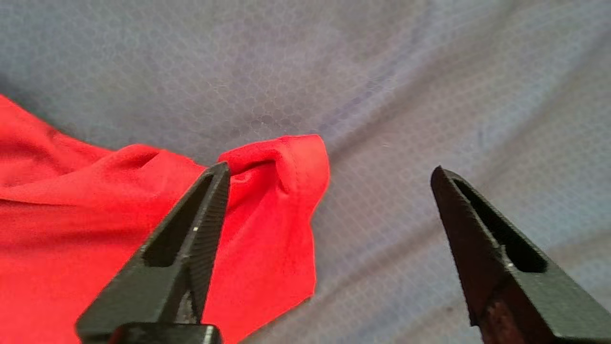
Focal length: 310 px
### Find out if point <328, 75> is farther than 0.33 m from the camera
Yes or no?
no

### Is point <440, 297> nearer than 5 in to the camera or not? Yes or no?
no

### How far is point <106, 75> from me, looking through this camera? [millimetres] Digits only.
213

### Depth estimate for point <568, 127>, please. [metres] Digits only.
0.229

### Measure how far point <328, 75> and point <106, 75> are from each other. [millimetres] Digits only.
157

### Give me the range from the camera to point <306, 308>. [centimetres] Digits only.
22.2

